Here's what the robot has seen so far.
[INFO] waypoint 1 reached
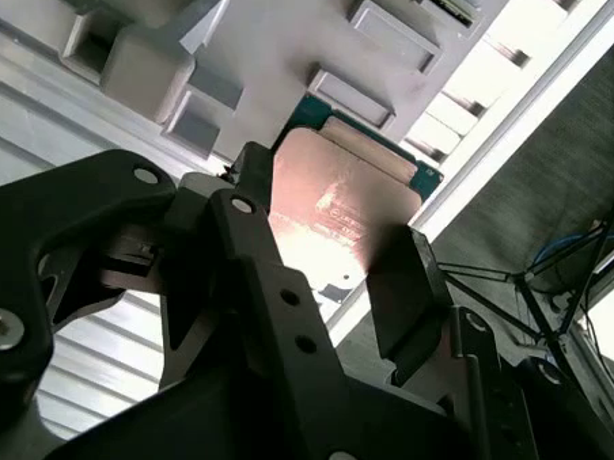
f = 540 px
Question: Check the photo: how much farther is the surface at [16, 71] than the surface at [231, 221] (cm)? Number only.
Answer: 25.1

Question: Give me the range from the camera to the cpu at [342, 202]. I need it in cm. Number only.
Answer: 14.9

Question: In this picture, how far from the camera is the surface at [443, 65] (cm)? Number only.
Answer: 33.9

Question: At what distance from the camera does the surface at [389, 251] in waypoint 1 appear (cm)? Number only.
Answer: 15.7

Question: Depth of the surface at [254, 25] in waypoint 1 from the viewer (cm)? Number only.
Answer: 32.9

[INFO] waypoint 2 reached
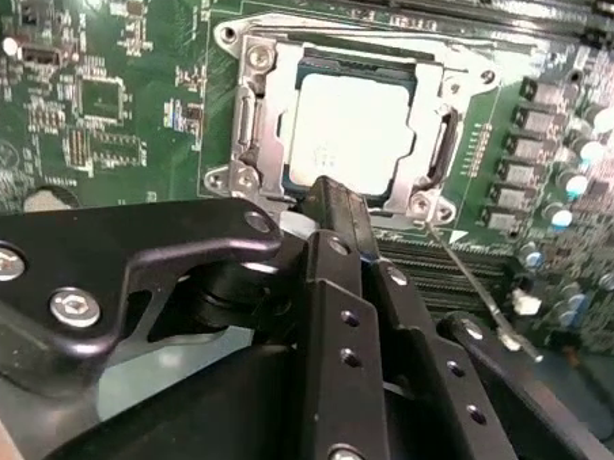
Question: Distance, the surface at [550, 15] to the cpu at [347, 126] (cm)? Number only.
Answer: 7.7

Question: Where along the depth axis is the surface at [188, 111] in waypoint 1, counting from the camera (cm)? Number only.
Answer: 35.5

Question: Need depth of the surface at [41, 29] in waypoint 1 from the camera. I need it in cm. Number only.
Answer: 33.8

